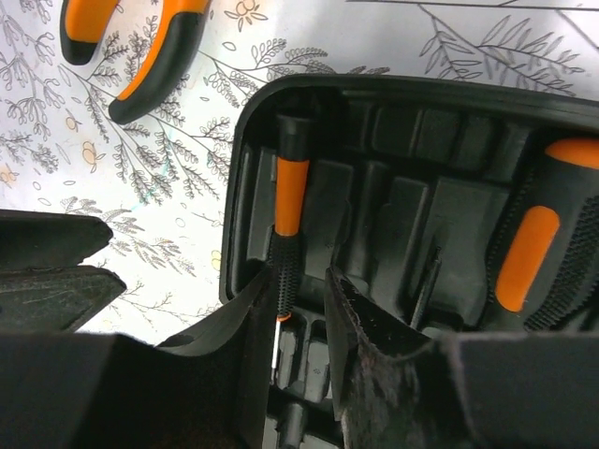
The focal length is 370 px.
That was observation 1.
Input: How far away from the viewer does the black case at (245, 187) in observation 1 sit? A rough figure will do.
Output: 15 centimeters.
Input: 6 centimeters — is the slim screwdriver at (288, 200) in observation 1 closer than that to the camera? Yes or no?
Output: No.
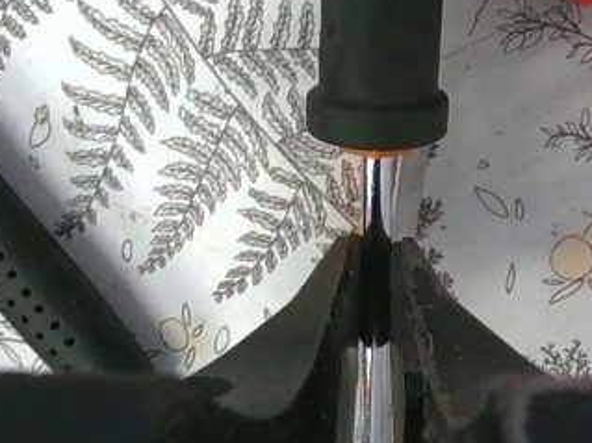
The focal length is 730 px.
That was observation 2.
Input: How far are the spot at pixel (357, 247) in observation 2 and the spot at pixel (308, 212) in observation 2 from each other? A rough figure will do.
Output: 3 centimeters.
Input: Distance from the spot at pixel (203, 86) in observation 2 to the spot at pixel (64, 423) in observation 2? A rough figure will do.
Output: 12 centimeters.
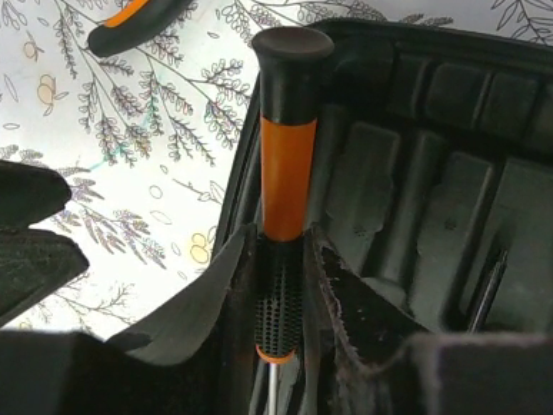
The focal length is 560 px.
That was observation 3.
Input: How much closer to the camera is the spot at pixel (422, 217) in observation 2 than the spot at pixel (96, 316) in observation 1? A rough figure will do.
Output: 12 centimeters.
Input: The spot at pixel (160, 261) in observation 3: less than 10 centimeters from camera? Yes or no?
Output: No.
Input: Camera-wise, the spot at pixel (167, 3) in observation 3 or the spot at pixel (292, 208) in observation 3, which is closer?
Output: The spot at pixel (292, 208) in observation 3.
